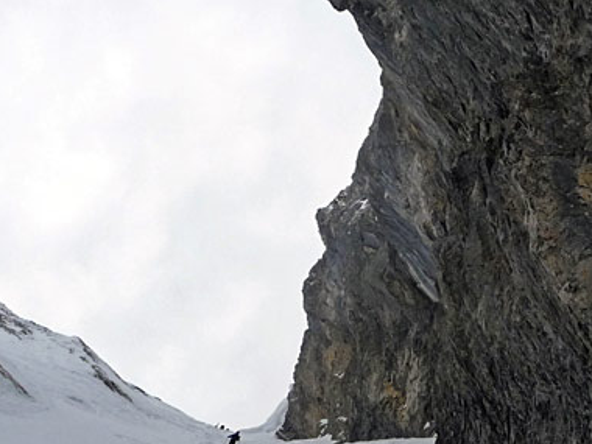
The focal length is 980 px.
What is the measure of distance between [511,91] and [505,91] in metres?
0.24

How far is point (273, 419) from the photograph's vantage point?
72.9 meters

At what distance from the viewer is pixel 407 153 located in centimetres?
2438

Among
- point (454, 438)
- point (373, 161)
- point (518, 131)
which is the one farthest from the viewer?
point (373, 161)

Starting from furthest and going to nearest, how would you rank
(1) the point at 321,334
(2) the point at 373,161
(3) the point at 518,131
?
(1) the point at 321,334
(2) the point at 373,161
(3) the point at 518,131

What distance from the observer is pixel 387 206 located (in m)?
32.8

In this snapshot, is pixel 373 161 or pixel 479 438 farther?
pixel 373 161

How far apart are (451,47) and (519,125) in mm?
2257

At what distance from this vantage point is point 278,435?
186ft

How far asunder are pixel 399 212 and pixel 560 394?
13.1m

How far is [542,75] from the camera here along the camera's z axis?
16258mm

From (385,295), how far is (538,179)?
1059 inches

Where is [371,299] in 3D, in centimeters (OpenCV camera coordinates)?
(351, 358, 4483)

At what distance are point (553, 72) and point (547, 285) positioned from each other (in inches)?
151

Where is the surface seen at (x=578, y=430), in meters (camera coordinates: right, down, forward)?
(5.08, 3.75, 17.08)

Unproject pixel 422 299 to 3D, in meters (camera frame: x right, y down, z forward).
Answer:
(4.95, 3.02, 37.71)

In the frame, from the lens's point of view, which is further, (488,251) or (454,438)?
(454,438)

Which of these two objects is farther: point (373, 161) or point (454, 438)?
point (373, 161)

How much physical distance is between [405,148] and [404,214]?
16.3 feet

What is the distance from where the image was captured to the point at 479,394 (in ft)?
75.6

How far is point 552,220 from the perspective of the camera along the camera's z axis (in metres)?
16.4

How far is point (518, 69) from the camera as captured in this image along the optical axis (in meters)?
16.9

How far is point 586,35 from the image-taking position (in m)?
14.7
